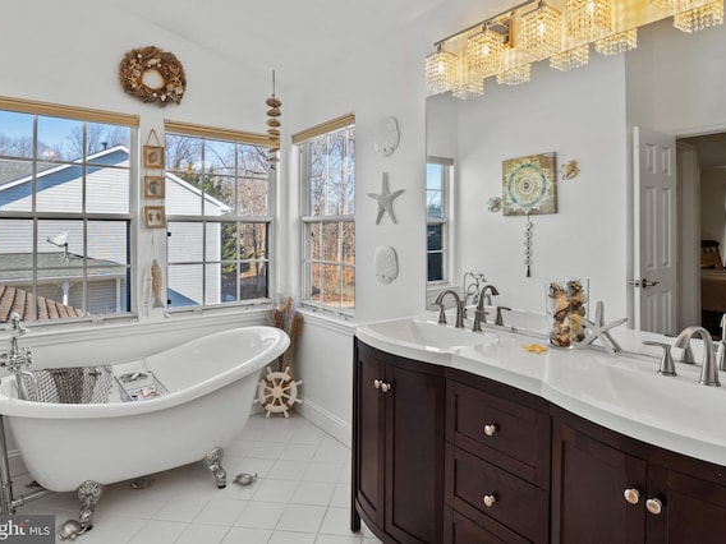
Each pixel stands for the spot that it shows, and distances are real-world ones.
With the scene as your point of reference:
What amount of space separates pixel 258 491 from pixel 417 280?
146 cm

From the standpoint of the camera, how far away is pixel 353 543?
2.16 m

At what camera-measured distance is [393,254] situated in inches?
112

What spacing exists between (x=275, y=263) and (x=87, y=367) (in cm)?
151

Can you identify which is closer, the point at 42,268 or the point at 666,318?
the point at 666,318

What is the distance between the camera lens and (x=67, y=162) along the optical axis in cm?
306

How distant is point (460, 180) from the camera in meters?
2.32

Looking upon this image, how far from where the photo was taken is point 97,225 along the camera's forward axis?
3.18m

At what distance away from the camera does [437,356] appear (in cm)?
175

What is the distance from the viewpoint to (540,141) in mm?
1930

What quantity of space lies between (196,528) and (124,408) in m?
0.67

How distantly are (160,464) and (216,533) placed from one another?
490mm

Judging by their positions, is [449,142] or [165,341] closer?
[449,142]

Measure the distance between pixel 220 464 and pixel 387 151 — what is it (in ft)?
6.79

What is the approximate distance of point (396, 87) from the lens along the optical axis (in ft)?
9.16

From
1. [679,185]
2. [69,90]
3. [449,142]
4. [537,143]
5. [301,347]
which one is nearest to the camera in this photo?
[679,185]

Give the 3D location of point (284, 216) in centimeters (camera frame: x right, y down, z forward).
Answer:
(-64, -46, 389)

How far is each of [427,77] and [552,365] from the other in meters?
1.66

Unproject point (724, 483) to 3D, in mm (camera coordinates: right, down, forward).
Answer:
(749, 439, 958)

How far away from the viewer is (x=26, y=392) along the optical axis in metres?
2.49

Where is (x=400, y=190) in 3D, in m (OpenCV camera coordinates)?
(0.22, -0.48, 2.78)

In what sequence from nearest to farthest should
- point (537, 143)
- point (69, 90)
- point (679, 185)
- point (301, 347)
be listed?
point (679, 185), point (537, 143), point (69, 90), point (301, 347)

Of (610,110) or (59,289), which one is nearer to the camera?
(610,110)
